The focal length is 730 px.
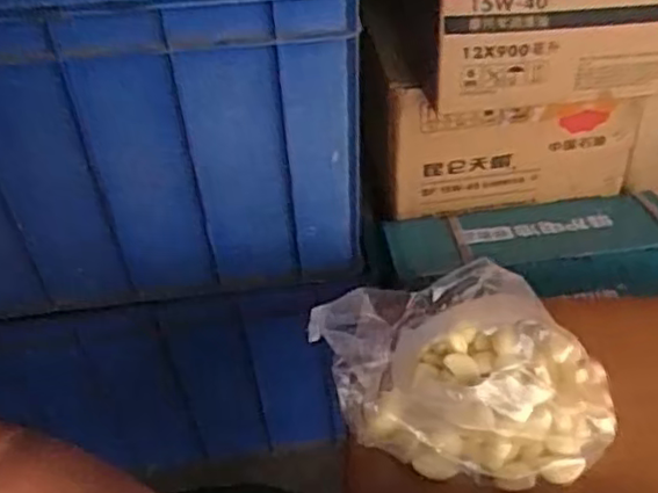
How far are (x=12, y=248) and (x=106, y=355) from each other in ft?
0.512

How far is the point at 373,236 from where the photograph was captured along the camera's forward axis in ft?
2.735

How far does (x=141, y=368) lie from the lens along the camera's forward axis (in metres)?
0.816

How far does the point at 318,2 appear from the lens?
0.582m

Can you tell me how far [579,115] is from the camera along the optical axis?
2.472ft

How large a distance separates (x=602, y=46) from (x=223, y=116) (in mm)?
342

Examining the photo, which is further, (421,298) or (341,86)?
(341,86)

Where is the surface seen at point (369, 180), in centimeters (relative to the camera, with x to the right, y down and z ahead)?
(4.4, -7.1, 79.2)

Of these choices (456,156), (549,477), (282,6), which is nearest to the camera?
(549,477)

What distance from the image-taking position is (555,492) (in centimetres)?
43.3

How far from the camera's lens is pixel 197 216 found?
2.361 ft

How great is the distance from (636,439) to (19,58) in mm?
530

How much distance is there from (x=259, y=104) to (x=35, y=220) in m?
0.243

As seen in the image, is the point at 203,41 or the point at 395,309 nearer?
the point at 395,309

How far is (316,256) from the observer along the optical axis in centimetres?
79.4

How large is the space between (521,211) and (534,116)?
4.98 inches

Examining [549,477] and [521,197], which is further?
[521,197]

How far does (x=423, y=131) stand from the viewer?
74.6 centimetres

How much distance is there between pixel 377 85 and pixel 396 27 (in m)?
0.129

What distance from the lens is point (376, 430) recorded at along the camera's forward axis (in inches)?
17.49

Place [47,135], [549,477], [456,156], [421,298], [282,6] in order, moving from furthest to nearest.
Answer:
[456,156]
[47,135]
[282,6]
[421,298]
[549,477]

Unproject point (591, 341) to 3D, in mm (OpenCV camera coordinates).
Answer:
(189, 68, 522)

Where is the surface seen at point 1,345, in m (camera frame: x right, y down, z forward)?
(-0.343, 0.104, 0.783)
